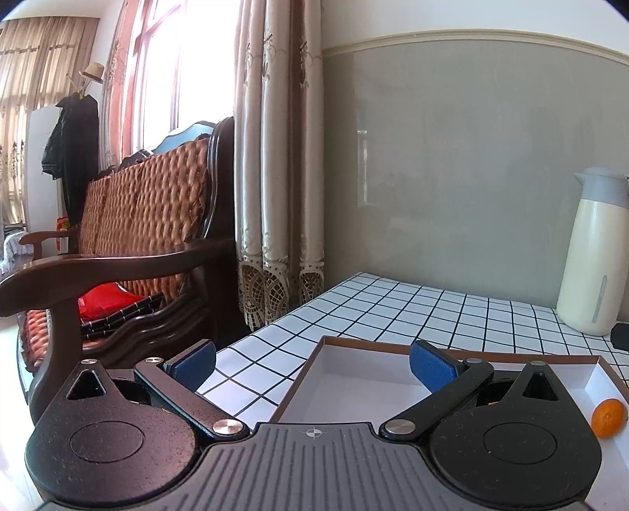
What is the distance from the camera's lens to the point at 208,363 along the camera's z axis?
0.406 feet

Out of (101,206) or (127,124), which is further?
(127,124)

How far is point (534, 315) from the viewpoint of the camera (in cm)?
40.5

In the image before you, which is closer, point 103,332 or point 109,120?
point 103,332

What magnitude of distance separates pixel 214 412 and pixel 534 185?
0.595m

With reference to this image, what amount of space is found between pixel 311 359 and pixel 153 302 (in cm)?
61.6

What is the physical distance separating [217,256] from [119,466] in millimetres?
666

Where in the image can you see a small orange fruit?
(608, 418)

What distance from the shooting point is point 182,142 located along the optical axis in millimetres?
809

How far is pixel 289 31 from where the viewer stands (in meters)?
0.499

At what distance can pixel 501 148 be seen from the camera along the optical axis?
44.0 centimetres

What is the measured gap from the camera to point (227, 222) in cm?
69.5

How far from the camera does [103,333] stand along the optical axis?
548 mm

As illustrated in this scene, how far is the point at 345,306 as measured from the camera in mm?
476

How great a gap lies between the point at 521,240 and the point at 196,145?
2.673 ft

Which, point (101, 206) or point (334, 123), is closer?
point (334, 123)

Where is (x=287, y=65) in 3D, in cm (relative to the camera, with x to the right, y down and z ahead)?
(-5.9, -44.4, 51.9)

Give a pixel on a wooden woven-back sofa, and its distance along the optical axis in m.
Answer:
(129, 235), 0.932 m

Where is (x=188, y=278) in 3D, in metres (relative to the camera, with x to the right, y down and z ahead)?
(-0.318, 0.016, 0.694)
